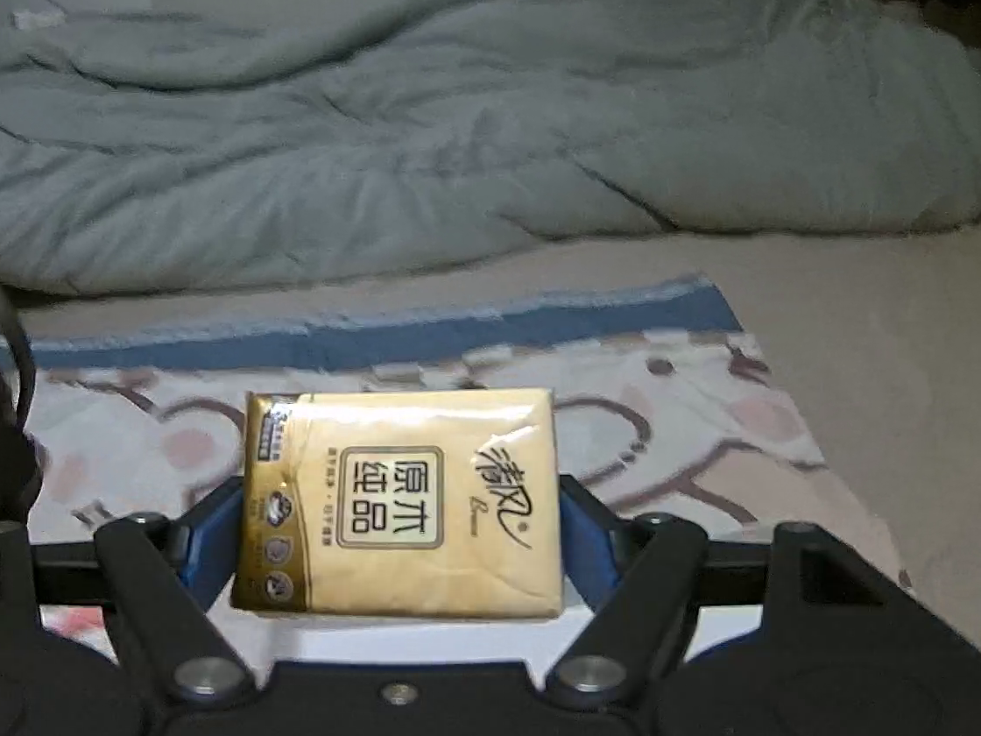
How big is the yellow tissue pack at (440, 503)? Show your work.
True size ~ 6.2 cm
Opposite edges: (244, 503), (557, 503)
Size in the image = 557 - 244 = 313 px
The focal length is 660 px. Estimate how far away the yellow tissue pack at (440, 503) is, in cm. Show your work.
Depth = focal length * true size / size in the image = 660 * 6.2 / 313 = 13.1 cm
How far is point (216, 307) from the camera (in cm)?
69.7
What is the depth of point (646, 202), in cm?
72.0
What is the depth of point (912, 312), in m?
0.570
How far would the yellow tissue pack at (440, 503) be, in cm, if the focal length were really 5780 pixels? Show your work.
Depth = focal length * true size / size in the image = 5780 * 6.2 / 313 = 114.5 cm
